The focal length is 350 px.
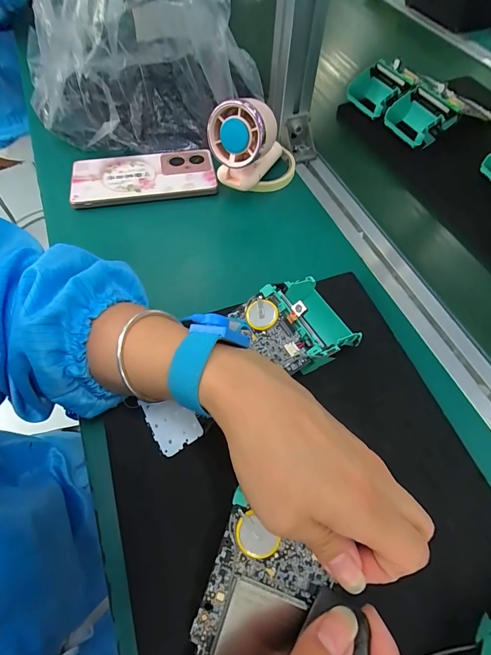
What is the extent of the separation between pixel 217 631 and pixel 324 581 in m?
0.062

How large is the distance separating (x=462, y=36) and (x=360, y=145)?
1.358 ft

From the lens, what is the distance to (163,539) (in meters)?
0.247

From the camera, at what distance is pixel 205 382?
181 mm

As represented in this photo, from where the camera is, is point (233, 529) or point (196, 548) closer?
point (233, 529)

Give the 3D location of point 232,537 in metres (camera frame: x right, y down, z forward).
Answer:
(-0.007, 0.116, 0.191)

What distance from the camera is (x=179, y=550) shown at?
24.5 cm

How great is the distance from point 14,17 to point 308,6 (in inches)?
23.09

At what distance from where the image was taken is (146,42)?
0.425 m

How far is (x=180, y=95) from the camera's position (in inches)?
16.81

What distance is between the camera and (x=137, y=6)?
36.3cm

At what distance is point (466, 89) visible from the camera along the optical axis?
54.3 cm

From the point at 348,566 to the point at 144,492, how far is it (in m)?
0.148

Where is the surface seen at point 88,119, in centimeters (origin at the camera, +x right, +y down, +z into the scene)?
(-18.0, -23.8, 39.7)

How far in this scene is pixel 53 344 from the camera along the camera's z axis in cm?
20.8

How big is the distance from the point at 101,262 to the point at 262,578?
0.217 m

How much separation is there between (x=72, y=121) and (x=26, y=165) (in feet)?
2.167

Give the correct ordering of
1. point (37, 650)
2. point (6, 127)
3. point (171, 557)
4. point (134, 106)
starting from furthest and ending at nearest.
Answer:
point (6, 127) → point (134, 106) → point (171, 557) → point (37, 650)

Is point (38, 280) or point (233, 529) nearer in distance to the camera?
point (233, 529)

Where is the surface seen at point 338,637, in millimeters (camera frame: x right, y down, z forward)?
(42, 141, 158)

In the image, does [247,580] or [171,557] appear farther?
[171,557]

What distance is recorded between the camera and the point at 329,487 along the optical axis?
0.156 m

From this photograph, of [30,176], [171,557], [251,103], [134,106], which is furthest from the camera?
[30,176]
